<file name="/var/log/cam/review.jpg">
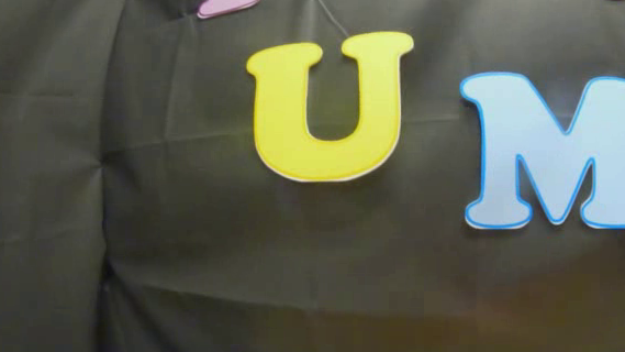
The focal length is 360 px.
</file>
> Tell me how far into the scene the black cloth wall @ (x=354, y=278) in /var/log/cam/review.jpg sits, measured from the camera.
roughly 0.679 metres
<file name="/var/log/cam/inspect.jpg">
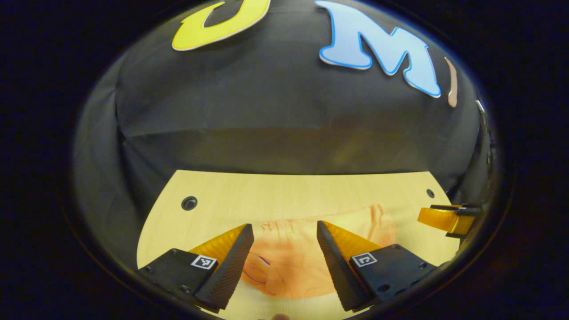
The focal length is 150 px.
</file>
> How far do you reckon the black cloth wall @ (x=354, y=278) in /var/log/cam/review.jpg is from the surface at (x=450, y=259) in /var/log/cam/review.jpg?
roughly 0.201 metres
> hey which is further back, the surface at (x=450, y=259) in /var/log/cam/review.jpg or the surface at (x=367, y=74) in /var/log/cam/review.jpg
the surface at (x=367, y=74) in /var/log/cam/review.jpg
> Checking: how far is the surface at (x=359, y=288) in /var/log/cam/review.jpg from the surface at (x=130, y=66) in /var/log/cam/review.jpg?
roughly 1.040 metres
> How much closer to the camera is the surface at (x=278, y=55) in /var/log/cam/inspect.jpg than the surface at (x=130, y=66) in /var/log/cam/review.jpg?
0.758 metres
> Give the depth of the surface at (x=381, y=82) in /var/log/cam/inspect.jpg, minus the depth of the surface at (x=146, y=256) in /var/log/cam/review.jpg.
-0.599 metres
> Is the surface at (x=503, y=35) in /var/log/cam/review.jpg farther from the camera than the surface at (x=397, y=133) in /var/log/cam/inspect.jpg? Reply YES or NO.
YES
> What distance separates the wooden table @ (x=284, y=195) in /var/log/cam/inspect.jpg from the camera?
roughly 0.432 metres
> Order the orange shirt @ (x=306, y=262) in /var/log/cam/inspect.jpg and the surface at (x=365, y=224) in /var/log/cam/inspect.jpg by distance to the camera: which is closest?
the orange shirt @ (x=306, y=262) in /var/log/cam/inspect.jpg
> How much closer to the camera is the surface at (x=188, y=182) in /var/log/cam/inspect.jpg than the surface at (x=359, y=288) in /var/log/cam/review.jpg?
0.219 metres
